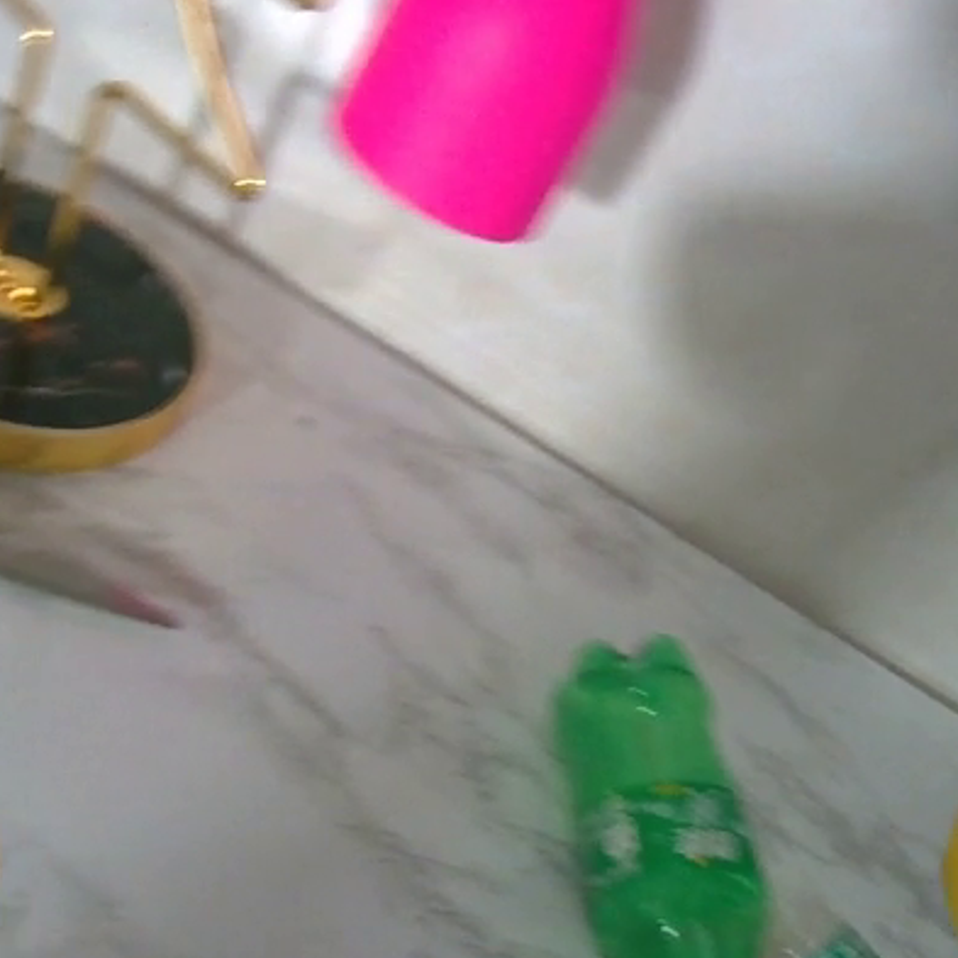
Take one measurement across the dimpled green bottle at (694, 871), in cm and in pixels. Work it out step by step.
True size: about 5.8 cm
Endpoints: (586, 892), (756, 860)
Size in pixels = sqrt((756 - 586)^2 + (892 - 860)^2) = 173 px
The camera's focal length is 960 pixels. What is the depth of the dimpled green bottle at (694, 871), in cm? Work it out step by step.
Depth = focal length * true size / size in pixels = 960 * 5.8 / 173 = 32.2 cm
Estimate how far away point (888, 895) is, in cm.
44.6
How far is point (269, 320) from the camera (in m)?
0.475
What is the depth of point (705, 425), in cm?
51.9
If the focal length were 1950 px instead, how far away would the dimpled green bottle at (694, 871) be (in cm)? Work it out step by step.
Depth = focal length * true size / size in pixels = 1950 * 5.8 / 173 = 65.4 cm
